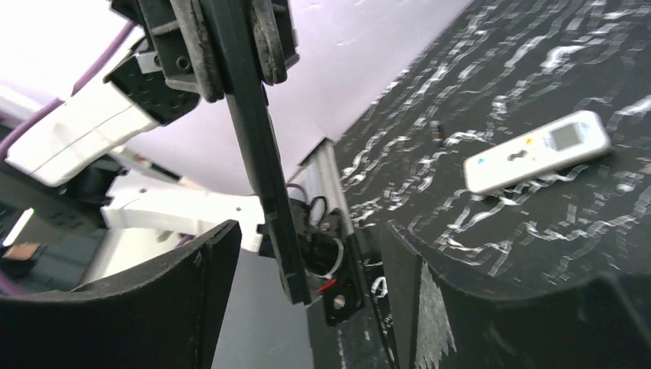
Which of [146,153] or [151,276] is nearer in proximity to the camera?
[151,276]

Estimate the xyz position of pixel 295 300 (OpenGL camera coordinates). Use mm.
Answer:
(-13, -48, -142)

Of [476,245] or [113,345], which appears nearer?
[113,345]

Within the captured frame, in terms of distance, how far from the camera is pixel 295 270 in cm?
13.4

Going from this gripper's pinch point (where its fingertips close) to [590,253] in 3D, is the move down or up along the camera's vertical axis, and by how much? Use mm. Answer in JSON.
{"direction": "down", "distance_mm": 38}

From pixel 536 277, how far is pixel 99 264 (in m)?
2.548

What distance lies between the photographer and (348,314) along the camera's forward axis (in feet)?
1.504

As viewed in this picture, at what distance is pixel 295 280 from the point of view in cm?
13.6

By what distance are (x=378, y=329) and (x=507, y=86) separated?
35.7cm

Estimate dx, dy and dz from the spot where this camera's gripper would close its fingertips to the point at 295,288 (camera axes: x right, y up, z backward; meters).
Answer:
(-0.005, -0.024, 0.011)

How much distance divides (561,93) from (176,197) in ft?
1.559

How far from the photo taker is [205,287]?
0.106m

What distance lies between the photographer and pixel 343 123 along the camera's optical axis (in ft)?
2.389

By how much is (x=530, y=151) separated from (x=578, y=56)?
141 millimetres

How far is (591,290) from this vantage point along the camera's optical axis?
0.038 meters

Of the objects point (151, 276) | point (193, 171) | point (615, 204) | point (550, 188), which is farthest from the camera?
point (193, 171)

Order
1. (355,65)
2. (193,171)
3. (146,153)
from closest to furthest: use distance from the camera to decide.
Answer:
(355,65), (146,153), (193,171)

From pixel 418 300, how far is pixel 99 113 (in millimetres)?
312

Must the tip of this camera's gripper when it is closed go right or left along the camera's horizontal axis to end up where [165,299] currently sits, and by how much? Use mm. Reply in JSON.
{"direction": "left", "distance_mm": 31}

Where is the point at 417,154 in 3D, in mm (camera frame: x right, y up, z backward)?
(139, 52, -510)

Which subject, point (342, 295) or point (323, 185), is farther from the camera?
point (323, 185)

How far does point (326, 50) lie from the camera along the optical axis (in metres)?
0.631

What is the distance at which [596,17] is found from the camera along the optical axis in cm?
38.5

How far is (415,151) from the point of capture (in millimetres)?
514

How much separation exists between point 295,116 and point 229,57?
24.70 inches

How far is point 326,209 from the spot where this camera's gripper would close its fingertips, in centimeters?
47.0

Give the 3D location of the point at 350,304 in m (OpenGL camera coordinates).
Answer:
(0.034, -0.162, -0.465)
